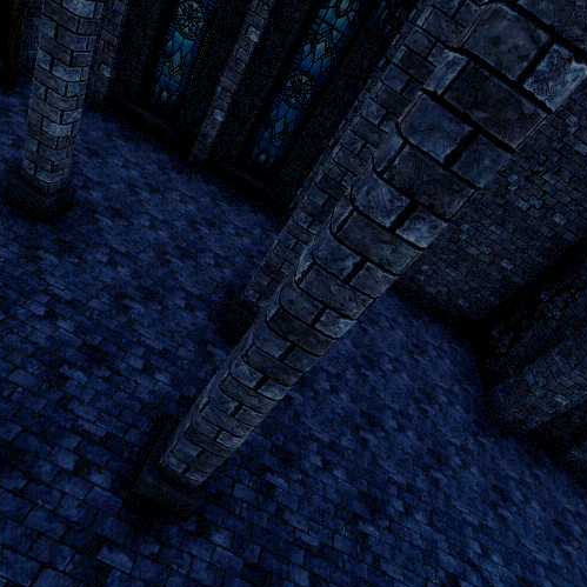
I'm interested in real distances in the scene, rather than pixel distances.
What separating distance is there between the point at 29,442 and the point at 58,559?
1170 millimetres

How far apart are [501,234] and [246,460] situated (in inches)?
335

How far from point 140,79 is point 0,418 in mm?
8696

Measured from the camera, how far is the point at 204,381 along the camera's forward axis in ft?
18.4

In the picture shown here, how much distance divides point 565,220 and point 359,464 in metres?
7.88

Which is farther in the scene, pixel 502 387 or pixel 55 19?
pixel 502 387

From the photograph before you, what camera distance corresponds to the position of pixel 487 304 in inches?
437

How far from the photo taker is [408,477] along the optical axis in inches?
257

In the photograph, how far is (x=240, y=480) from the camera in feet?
16.0

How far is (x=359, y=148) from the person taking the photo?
4727mm

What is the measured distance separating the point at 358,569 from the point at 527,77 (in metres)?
5.53

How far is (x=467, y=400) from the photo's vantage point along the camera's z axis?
920 cm

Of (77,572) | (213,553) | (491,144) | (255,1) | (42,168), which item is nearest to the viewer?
(491,144)

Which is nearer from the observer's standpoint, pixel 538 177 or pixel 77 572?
pixel 77 572

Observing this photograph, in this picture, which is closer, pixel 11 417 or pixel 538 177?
pixel 11 417

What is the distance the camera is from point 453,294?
11093 millimetres

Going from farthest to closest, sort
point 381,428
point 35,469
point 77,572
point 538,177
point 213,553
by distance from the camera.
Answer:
point 538,177, point 381,428, point 213,553, point 35,469, point 77,572

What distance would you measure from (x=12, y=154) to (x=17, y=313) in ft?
12.6

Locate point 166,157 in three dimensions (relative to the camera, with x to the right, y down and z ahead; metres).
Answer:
(-3.40, -3.64, 9.71)

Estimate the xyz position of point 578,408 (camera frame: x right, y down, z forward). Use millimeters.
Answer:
(6263, 2532, 8798)

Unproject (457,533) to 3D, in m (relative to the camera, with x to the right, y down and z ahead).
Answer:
(2.56, 3.79, 6.24)

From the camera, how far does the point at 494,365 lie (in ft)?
33.7

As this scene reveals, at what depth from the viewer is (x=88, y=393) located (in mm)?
4576
